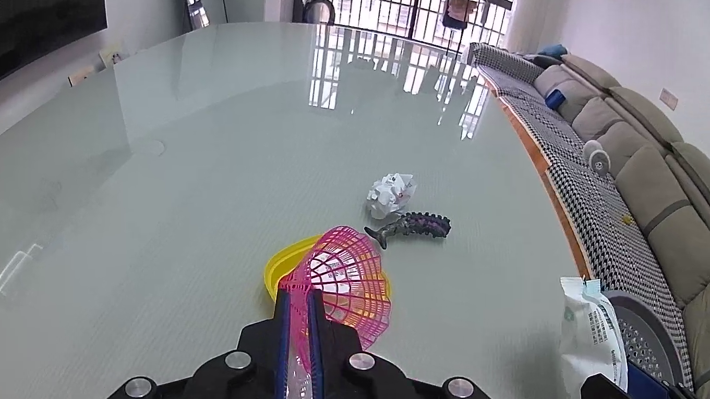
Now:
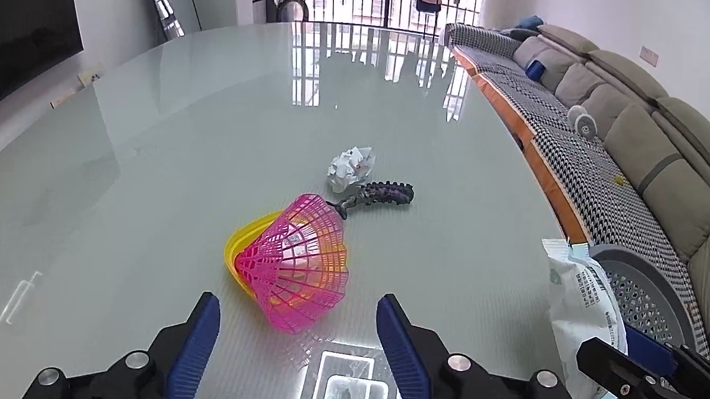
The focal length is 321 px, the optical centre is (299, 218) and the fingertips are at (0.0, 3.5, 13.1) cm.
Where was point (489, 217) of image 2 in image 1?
[514, 254]
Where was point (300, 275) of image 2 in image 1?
[344, 301]
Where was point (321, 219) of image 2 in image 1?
[359, 246]
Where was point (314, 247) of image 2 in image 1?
[354, 272]
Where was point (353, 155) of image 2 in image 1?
[396, 182]
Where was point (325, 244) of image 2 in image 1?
[365, 270]
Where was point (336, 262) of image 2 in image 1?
[377, 290]
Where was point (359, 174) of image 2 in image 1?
[400, 203]
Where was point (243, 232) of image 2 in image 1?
[285, 252]
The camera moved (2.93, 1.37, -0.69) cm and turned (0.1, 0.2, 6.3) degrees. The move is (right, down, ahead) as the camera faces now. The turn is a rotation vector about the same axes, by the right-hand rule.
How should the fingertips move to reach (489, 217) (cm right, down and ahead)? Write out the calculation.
Same point in image 1: (514, 254)
Lens distortion: too large to triangulate
Depth by eye ~ 24.9 cm
Right of the camera ~ 16.9 cm
Down from the camera ~ -0.1 cm
From the fingertips = (right, down, depth) - fingertips = (16.9, -0.1, 24.9) - (0.0, 3.5, 13.1) = (16.9, -3.6, 11.8) cm
Between the fingers? no
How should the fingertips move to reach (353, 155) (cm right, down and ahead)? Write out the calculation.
Same point in image 1: (396, 182)
Lens distortion: small
With the camera's turn undone = (396, 182) rotated by (-0.1, -0.2, -6.3) degrees = (390, 172)
Disparity in x = 390 - 353 = 37 px
Pixels from centre = 390 - 299 = 91 px
Depth = (focal length * move right - pixels from centre * move ahead) / disparity = (321 * 2.93 - 91 * (-0.69)) / 37 = (940.53 - (-62.79)) / 37 = 1003.32 / 37 = 27.1 cm
Right of the camera ~ 4.7 cm
Down from the camera ~ -5.4 cm
From the fingertips = (right, down, depth) - fingertips = (4.7, -5.4, 27.1) - (0.0, 3.5, 13.1) = (4.7, -8.9, 14.0) cm
Between the fingers? no
